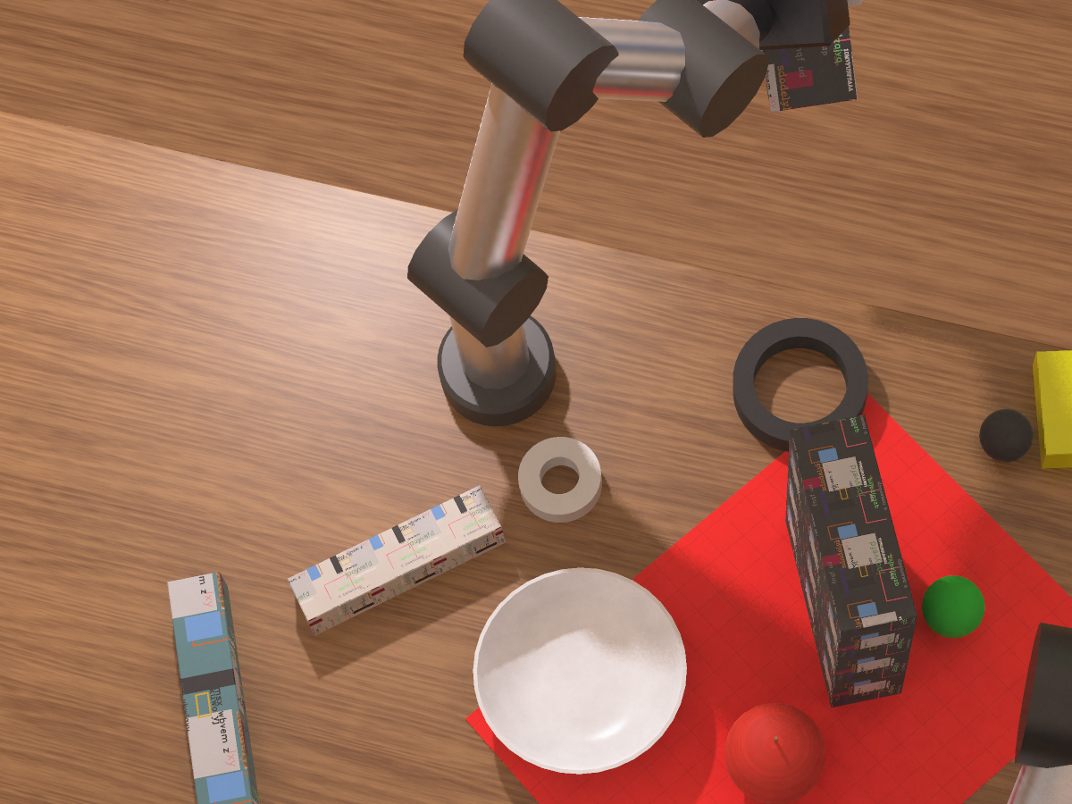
What's the z-distance of the ball at (953, 607) from the camera in feet?
6.6 ft
Tell me how far into the scene the box at (397, 560) sits, measured from the camera. (in feet)
6.7 ft
Distance, the ball at (953, 607) to the box at (397, 560) in feet?
1.4 ft
Has the surface at (780, 441) got more than 3 ft of space between it and the camera? True or false?
true
Farther one, the surface at (1025, 330) or the surface at (812, 398)?
the surface at (1025, 330)
Guess how far the surface at (814, 80) is from the lens. (in feet)
6.8 ft
distance from the surface at (196, 616) to the surface at (780, 441) in feet?
1.6 ft
Give me the direct distance from the surface at (1025, 330) to the surface at (812, 398). (in feet)
2.6 ft
